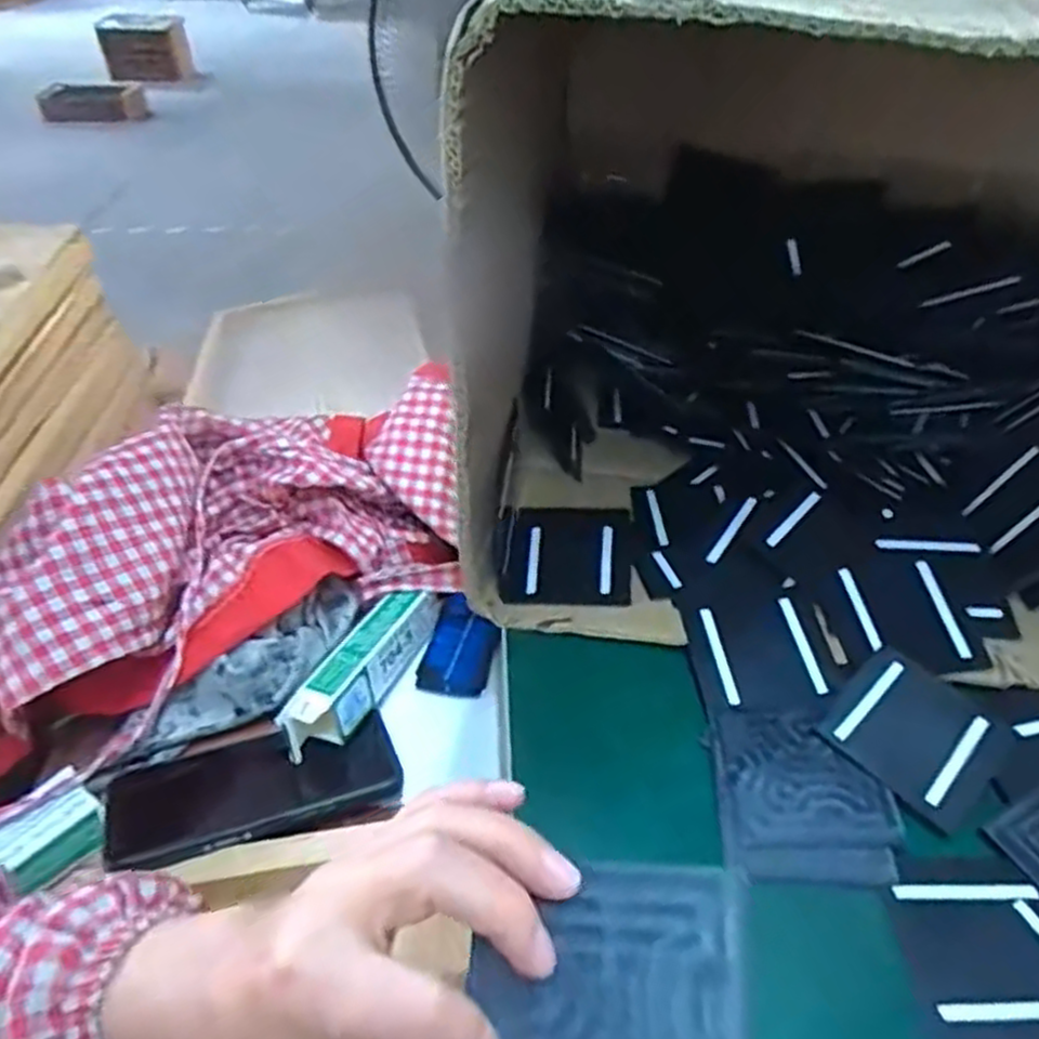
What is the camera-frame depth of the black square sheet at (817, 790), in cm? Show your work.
Edges: (718, 808), (898, 808)
True size parallel to the image plane ≈ 9.1 cm
Size in the image = 898 - 718 = 180 px
Focal length ≈ 790 px
Depth = focal length × true size / size in the image = 790 × 9.1 / 180 = 39.9 cm
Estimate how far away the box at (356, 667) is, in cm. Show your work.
Edges: (434, 593), (288, 752)
True size parallel to the image plane ≈ 14.5 cm
Size in the image = √((434 - 288)² + (752 - 593)²) = 216 px
Depth = focal length × true size / size in the image = 790 × 14.5 / 216 = 53.0 cm
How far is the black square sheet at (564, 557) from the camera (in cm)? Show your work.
Edges: (497, 556), (631, 556)
True size parallel to the image plane ≈ 9.0 cm
Size in the image = 631 - 497 = 134 px
Depth = focal length × true size / size in the image = 790 × 9.0 / 134 = 53.1 cm
